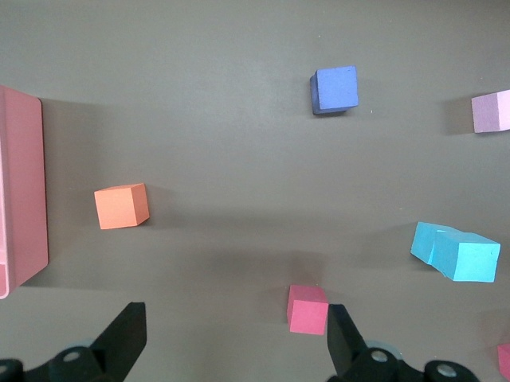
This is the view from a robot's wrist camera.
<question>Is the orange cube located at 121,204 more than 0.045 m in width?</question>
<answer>yes</answer>
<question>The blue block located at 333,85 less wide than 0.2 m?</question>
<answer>yes</answer>
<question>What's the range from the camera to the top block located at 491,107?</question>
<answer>roughly 0.481 m</answer>
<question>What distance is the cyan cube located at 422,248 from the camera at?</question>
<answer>roughly 0.527 m</answer>
